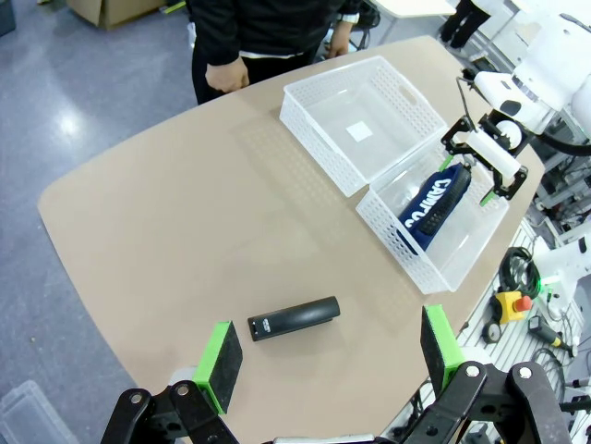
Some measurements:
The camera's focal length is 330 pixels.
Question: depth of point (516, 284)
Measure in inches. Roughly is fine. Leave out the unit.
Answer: 31

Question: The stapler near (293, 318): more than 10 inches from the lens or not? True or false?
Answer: true

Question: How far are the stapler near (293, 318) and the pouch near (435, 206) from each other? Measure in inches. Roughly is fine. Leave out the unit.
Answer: 11

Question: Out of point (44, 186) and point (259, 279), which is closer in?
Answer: point (259, 279)

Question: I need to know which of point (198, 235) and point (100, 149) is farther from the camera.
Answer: point (100, 149)

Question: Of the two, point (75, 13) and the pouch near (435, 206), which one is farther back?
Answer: point (75, 13)

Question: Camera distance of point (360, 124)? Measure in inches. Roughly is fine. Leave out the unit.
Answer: 26

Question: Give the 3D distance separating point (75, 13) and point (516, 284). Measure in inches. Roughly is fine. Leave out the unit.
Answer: 114

